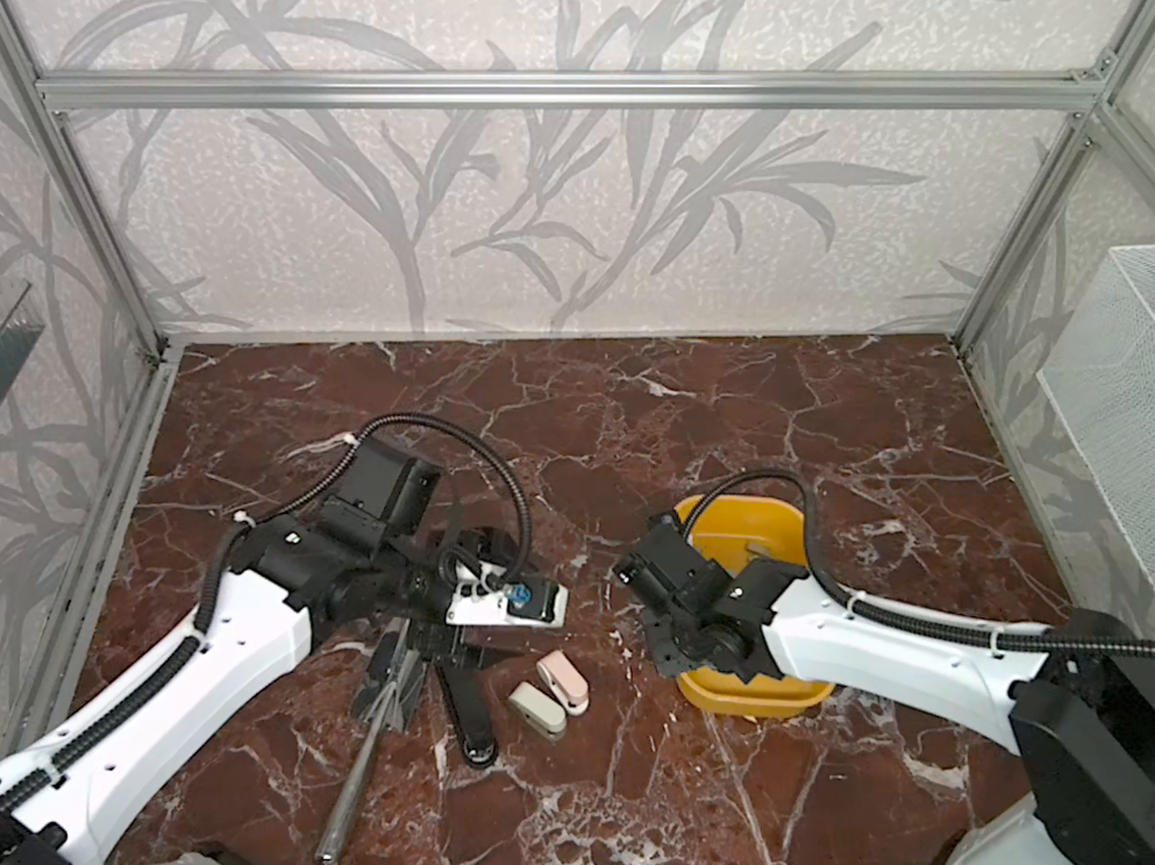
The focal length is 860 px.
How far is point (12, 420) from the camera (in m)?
0.958
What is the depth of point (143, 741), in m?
0.452
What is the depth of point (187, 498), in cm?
106.8
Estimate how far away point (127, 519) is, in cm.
105.5
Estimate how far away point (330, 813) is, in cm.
80.8
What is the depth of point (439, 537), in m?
0.728
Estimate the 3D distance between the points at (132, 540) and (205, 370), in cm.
27.8
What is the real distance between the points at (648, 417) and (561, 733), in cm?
44.8
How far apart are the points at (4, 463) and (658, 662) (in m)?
0.737
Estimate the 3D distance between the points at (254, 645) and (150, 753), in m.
0.078
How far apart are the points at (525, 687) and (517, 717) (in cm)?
3.2
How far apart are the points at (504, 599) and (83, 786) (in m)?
0.297
